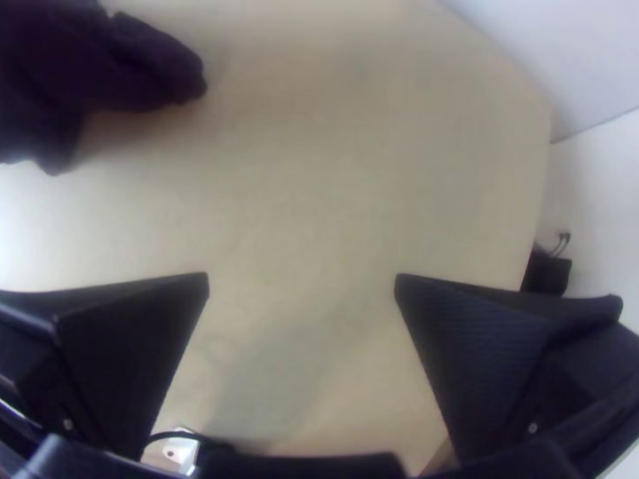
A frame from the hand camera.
Which object has the greater depth, the spot at pixel 270,431 or the spot at pixel 419,103? spot at pixel 419,103
Checking: how far is the spot at pixel 237,139 from my camera right now (centimetres)? Roughly is fine. Just the number. 27
What is the distance between the camera and the spot at pixel 253,98 (centimetres)? Roughly is fine. Just the number. 28
Give me the range from the camera to the spot at pixel 158,14. (Unit: centimetres) Roughly is fine. Just the number. 25
I want to know how far the spot at pixel 419,103 is from the spot at pixel 332,82. (Unit: centimetres) Roughly is fine. Just the number. 11
I want to know how far the spot at pixel 332,82 is from the camera. (Unit: centimetres) Roughly is fine. Just the number. 30
